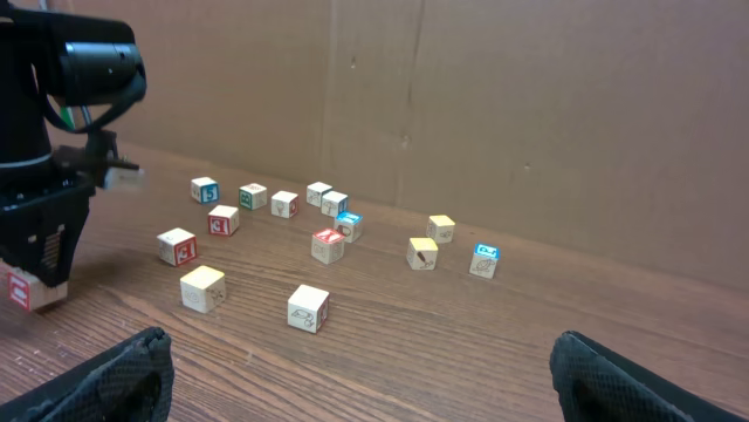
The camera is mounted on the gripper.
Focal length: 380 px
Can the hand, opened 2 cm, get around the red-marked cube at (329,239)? No
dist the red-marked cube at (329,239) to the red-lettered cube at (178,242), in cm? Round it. About 17 cm
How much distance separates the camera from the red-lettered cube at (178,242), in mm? About 426 mm
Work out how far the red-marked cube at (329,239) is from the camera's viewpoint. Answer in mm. About 463 mm
